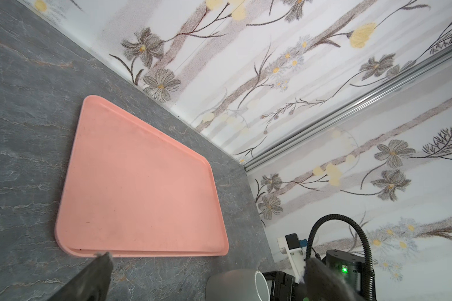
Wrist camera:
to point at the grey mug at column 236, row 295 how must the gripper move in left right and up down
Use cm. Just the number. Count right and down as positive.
(5.3, 27.5)
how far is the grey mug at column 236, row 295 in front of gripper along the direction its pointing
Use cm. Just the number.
14.0
